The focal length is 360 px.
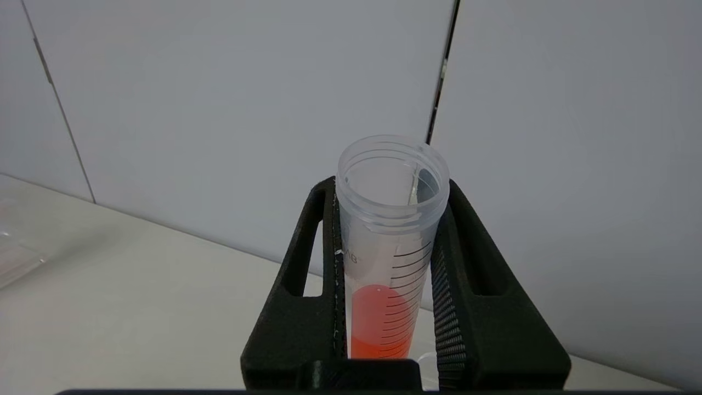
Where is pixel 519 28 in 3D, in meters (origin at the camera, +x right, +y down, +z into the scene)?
(0.103, -0.109, 0.222)

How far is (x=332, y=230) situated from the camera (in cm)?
10.5

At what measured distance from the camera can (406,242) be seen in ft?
0.334

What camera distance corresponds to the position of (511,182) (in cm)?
27.1

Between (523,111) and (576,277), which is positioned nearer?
(523,111)

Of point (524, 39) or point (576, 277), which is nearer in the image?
point (524, 39)

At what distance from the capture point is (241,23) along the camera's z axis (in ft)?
0.911

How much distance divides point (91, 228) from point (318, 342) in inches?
18.00

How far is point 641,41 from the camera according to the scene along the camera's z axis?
0.679 feet

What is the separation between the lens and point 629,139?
0.765 feet

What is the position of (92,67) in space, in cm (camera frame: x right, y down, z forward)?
(-25.7, -13.3, 34.8)

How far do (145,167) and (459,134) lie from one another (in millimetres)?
337

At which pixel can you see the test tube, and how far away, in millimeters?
(390,241), 101 millimeters

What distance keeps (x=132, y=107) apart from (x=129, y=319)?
20.5 cm

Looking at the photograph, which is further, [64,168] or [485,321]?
[64,168]

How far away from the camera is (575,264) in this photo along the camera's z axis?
286 millimetres

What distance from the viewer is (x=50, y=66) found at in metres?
0.365

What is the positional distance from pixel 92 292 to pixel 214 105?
0.692 feet
